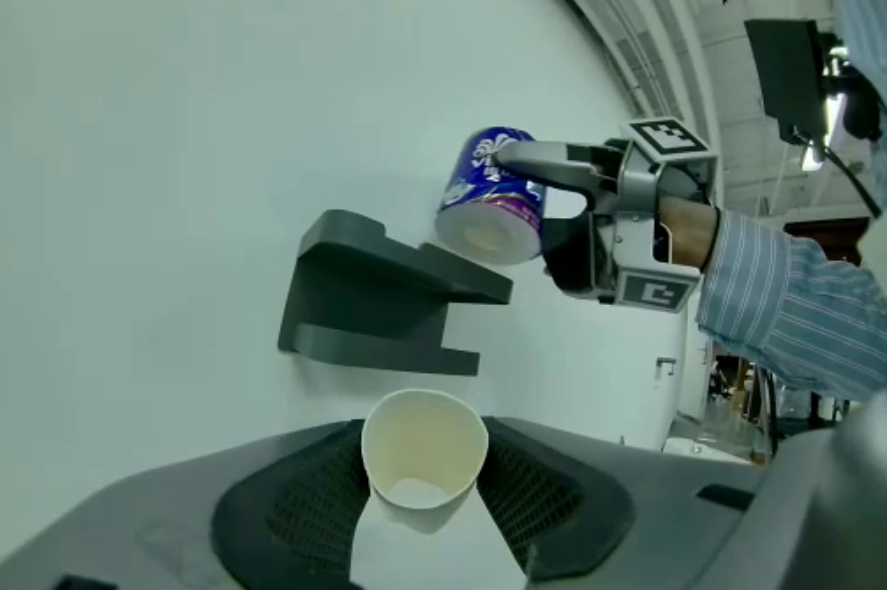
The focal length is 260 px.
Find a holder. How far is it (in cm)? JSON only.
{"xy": [378, 291], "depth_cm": 25.3}
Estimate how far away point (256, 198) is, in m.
0.197
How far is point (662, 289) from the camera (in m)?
0.152
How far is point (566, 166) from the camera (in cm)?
18.2
